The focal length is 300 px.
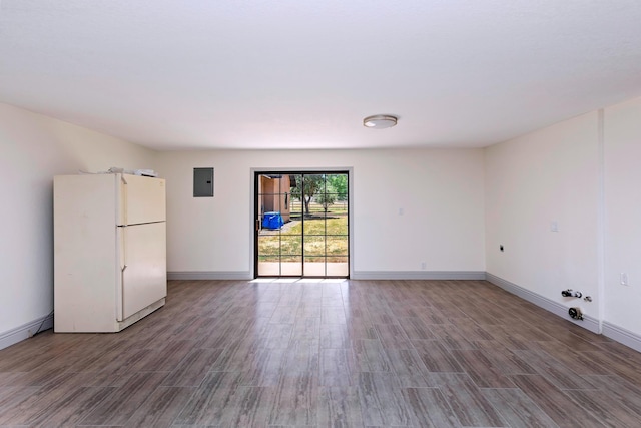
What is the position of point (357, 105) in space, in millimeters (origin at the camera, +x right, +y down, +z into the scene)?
(368, -1090, 3027)

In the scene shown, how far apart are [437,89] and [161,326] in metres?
3.79

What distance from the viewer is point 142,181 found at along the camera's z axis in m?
3.69

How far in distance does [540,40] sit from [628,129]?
6.66 ft

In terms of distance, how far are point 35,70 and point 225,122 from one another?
171 centimetres

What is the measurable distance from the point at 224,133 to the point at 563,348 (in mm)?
4539

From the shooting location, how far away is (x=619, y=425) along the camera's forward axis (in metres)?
1.85

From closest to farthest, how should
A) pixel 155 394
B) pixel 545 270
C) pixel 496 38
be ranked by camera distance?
pixel 496 38 < pixel 155 394 < pixel 545 270

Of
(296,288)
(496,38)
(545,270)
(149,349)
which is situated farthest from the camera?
(296,288)

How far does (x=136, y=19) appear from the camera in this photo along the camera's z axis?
5.24 feet

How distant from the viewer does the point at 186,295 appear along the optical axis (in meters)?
4.67

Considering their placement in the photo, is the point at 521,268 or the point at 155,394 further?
the point at 521,268

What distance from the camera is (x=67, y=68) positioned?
7.13ft

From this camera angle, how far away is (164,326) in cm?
345

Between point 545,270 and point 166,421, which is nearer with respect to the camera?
point 166,421

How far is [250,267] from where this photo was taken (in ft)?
18.2

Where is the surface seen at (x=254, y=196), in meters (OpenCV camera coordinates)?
(-1.21, -0.32, 5.56)

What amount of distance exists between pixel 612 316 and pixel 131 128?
5.92m

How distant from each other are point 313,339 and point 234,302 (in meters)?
1.68

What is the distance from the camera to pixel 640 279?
283 cm

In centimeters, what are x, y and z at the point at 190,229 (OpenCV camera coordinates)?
(-240, 28, 557)

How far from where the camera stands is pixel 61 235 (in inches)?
130
